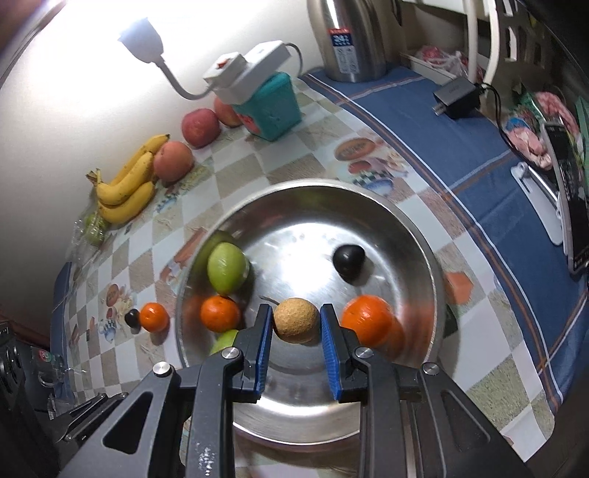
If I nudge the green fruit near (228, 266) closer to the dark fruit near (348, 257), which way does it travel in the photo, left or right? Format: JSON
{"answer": "right"}
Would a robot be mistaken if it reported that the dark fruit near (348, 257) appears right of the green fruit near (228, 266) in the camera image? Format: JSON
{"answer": "no"}
